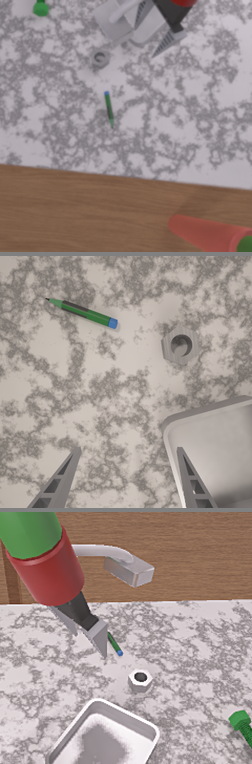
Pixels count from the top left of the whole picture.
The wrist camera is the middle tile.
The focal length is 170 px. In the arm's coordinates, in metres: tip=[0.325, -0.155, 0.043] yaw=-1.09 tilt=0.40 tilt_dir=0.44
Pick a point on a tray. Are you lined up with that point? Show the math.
Tray: pixel (230, 452)
Where the gripper would land: (134, 407)
Offset right in the picture ≈ 0.126 m
Offset up in the picture ≈ -0.060 m
Picture right, in the arm's axes = (cos(yaw), sin(yaw)) = (cos(-1.09), sin(-1.09)) = (0.462, -0.887)
Picture up, in the arm's axes = (-sin(yaw), cos(yaw)) = (0.887, 0.462)
Move = offset right × picture right + offset up × picture up = 0.126 × (0.462, -0.887) + (-0.060) × (0.887, 0.462) = (0.005, -0.139) m
New position = tip + move = (0.325, -0.155) + (0.005, -0.139) = (0.330, -0.294) m
Length of the move = √(0.005² + (-0.139)²) = 0.139 m
Lined up (within 0.02 m)? 0.139 ≥ 0.02, so no
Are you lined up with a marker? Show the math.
Marker: pixel (85, 313)
Where the gripper would land: (134, 407)
Offset right in the picture ≈ -0.053 m
Offset up in the picture ≈ 0.115 m
Picture right, in the arm's axes = (cos(yaw), sin(yaw)) = (cos(-1.09), sin(-1.09)) = (0.462, -0.887)
Picture up, in the arm's axes = (-sin(yaw), cos(yaw)) = (0.887, 0.462)
Move = offset right × picture right + offset up × picture up = -0.053 × (0.462, -0.887) + 0.115 × (0.887, 0.462) = (0.078, 0.100) m
New position = tip + move = (0.325, -0.155) + (0.078, 0.100) = (0.403, -0.055) m
Length of the move = √(0.078² + 0.100²) = 0.127 m
Lined up (within 0.02 m)? 0.127 ≥ 0.02, so no
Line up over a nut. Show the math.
Nut: pixel (189, 341)
Where the gripper would land: (134, 407)
Offset right in the picture ≈ 0.066 m
Offset up in the picture ≈ 0.082 m
Picture right, in the arm's axes = (cos(yaw), sin(yaw)) = (cos(-1.09), sin(-1.09)) = (0.462, -0.887)
Picture up, in the arm's axes = (-sin(yaw), cos(yaw)) = (0.887, 0.462)
Move = offset right × picture right + offset up × picture up = 0.066 × (0.462, -0.887) + 0.082 × (0.887, 0.462) = (0.103, -0.021) m
New position = tip + move = (0.325, -0.155) + (0.103, -0.021) = (0.428, -0.176) m
Length of the move = √(0.103² + (-0.021)²) = 0.105 m
Lined up before moving (within 0.02 m)? 0.105 ≥ 0.02, so no
